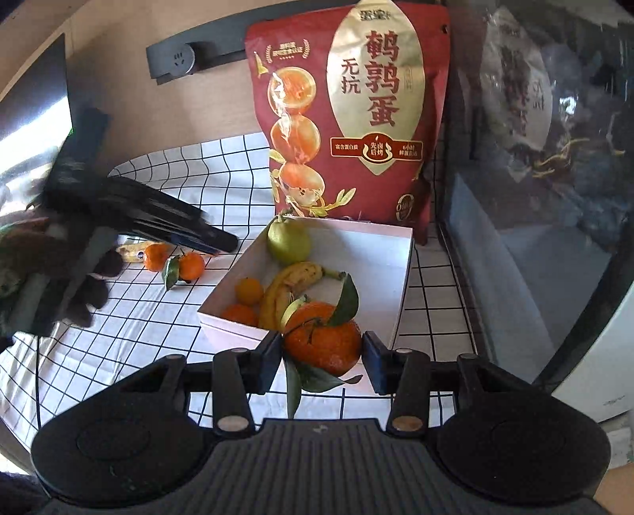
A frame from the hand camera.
A pointer held at the small yellow-orange fruit located at [249, 290] should indicate the red snack pouch located at [349, 119]. Which way in the image does it aim horizontally, left or right?
right
Suppose a radar at the camera lens pinged once. Would the echo off the leafy mandarin located at [317, 341] arrive before the echo off the red snack pouch located at [349, 119]?
yes
Suppose a person claims the banana located at [285, 285] is farther from the lens than the leafy mandarin located at [317, 341]. Is that person wrong or right?
right
Seen from the camera, does reaching the orange located at [240, 314] from its left put the hand between the red snack pouch located at [349, 119] and the orange located at [240, 314]?
no
